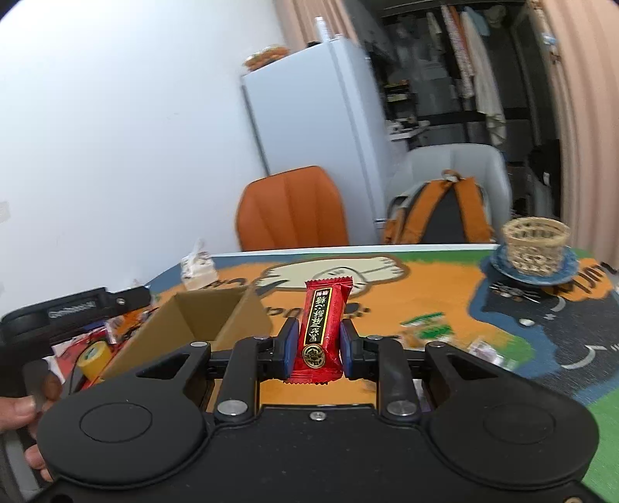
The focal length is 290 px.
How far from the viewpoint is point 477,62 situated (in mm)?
1682

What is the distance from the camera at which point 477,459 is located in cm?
3.6

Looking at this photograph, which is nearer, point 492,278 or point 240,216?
point 492,278

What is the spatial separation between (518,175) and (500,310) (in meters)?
2.692

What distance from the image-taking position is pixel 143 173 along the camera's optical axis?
2.720 ft

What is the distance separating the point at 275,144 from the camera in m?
1.261

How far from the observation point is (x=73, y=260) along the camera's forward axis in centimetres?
61.9

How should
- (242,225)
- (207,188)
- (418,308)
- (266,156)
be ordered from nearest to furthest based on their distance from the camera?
(418,308) → (207,188) → (242,225) → (266,156)

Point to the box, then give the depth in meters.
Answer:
(194, 321), 0.427 meters

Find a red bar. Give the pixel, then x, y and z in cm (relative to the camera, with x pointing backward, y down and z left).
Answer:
(323,333), at (-12.3, 3.4, -0.2)

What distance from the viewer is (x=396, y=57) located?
8.353 feet

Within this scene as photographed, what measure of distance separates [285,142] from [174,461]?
4.336 feet

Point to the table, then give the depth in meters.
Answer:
[426,286], 0.449 meters

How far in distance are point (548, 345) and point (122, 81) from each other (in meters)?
1.276

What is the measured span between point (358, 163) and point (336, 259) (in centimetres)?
66.9

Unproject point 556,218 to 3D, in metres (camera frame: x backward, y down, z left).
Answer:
(-1.269, -0.220, -1.405)

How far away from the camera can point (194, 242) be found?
1.023 metres

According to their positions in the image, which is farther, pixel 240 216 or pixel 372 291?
pixel 240 216

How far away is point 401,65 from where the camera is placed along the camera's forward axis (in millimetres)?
2637

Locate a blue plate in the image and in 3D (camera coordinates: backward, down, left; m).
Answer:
[499, 267], at (-0.382, 0.019, -0.279)

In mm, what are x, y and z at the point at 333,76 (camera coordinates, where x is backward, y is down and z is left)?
(-1018, -729, -63)

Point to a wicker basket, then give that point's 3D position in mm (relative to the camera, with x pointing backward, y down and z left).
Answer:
(536,244), at (-317, -15, -302)
